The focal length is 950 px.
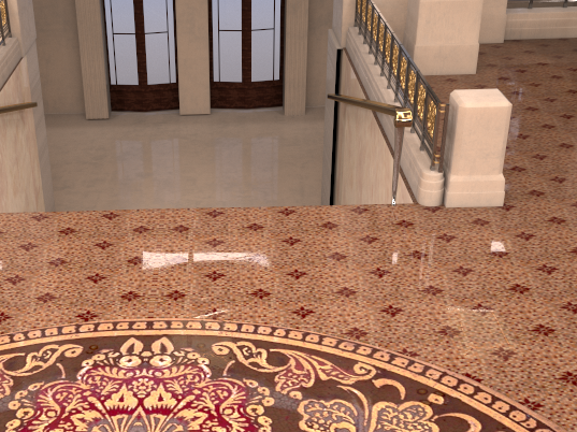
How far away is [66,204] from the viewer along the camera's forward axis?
1538cm

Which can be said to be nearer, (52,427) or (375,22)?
(52,427)

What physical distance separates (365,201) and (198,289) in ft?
13.8

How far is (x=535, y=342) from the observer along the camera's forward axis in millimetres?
5818

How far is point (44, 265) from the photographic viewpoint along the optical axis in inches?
263

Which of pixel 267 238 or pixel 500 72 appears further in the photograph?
pixel 500 72

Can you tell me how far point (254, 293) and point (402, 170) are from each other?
2575 millimetres

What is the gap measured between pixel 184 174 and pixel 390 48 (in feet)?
25.0

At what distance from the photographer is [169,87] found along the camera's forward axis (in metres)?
19.7

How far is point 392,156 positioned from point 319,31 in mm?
11277

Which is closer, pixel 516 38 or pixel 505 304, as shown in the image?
pixel 505 304

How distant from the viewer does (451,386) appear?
537cm

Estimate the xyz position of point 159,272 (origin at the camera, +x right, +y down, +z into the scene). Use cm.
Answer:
(-90, 39, 660)

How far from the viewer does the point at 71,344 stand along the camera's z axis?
5700mm

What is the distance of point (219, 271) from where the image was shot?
663 centimetres

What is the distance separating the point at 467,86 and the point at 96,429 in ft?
22.8

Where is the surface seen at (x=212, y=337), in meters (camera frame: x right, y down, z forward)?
(-0.47, 0.75, 5.80)

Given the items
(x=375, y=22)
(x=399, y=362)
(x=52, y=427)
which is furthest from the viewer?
(x=375, y=22)

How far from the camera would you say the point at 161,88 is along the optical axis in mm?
19650

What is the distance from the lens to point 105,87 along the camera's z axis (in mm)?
19087

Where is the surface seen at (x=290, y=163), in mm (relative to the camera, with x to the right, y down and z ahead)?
(21, -895, 17118)

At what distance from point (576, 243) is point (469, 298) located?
1.23 metres

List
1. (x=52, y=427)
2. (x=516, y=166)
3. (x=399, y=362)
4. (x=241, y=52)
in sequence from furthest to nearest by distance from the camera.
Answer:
(x=241, y=52) → (x=516, y=166) → (x=399, y=362) → (x=52, y=427)
